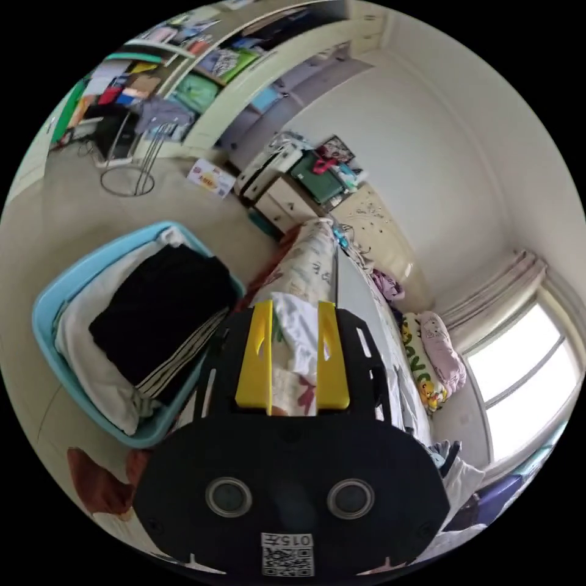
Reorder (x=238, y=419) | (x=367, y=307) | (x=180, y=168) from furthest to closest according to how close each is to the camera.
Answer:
(x=180, y=168)
(x=367, y=307)
(x=238, y=419)

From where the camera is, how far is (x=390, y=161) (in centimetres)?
147.7

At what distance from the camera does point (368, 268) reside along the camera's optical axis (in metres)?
1.76

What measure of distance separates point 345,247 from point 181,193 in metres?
1.51

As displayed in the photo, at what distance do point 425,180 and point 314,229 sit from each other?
5.799ft

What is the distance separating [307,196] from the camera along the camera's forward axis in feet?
5.08

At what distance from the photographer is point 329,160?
139.3 centimetres

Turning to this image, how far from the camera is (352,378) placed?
6.8cm

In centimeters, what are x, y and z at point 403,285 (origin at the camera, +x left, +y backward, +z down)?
(-154.9, -218.7, -18.4)

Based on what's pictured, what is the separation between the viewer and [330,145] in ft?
4.94

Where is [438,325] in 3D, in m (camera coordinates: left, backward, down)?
(-1.551, -1.464, 0.292)

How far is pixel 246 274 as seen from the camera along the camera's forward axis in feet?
3.73

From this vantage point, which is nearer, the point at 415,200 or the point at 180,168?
the point at 180,168

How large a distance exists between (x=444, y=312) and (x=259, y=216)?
2808 millimetres

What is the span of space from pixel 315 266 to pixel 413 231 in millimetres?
1971

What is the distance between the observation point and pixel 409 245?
1947mm

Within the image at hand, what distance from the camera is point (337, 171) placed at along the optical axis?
142.3cm

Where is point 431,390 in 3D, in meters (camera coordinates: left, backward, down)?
(-1.181, -1.075, 0.795)

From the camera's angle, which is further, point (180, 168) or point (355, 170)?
point (355, 170)

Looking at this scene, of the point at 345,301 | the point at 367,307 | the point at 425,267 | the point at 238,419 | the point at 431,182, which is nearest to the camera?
the point at 238,419

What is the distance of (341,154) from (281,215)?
1.12 metres

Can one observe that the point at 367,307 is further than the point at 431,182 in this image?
No

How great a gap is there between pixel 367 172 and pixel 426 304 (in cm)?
211.3
